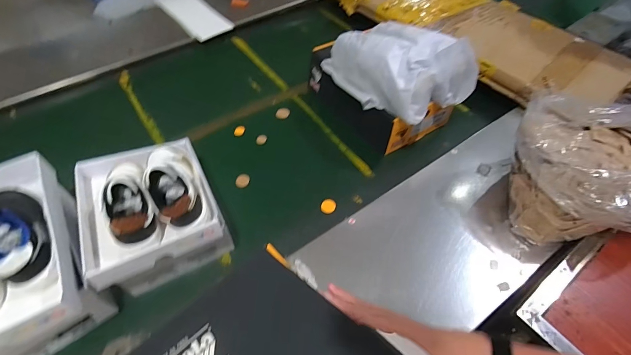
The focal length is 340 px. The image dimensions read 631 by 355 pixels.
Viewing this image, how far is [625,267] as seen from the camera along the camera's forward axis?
536 mm

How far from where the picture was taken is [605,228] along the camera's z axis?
55.6cm

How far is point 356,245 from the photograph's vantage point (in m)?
0.615

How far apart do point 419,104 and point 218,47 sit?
676mm

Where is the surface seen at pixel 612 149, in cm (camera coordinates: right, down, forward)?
(50.2, -4.7, 57.1)

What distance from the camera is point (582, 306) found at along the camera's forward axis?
511 millimetres

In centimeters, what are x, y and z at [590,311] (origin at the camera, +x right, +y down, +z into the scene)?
(41.2, 20.1, 50.7)

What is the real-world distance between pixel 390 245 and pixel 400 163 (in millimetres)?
222

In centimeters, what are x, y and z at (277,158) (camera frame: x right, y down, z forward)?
(-8.7, -4.3, 77.7)

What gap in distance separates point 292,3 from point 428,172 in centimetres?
81.8

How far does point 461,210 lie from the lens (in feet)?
2.138

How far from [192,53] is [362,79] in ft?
1.848

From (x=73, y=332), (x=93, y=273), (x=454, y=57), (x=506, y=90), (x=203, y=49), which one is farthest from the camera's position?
(x=203, y=49)

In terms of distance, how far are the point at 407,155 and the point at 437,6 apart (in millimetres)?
529

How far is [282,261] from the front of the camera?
0.475 m

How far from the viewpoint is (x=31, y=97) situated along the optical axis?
0.887 meters

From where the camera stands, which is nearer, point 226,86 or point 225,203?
point 225,203

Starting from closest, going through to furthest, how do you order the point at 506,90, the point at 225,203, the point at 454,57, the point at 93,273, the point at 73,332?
the point at 93,273 → the point at 73,332 → the point at 454,57 → the point at 225,203 → the point at 506,90

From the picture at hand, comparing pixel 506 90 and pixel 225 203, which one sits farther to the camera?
pixel 506 90

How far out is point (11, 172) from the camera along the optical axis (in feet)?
1.907

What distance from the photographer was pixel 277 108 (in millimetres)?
855

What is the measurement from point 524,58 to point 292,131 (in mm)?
595

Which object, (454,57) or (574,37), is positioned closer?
(454,57)
